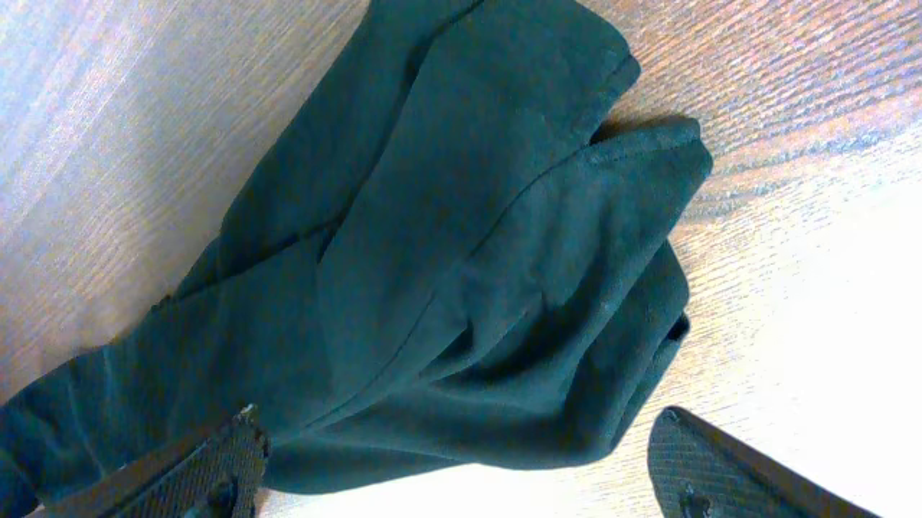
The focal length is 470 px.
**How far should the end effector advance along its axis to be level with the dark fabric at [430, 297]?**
5 in.

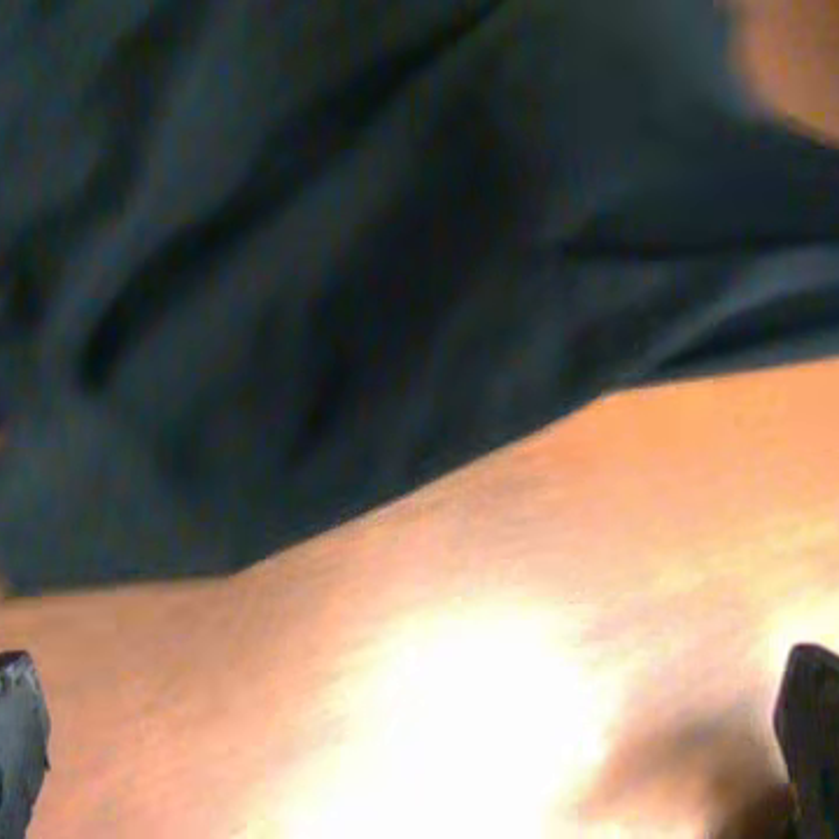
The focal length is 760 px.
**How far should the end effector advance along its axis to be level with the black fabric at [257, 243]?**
9 in.

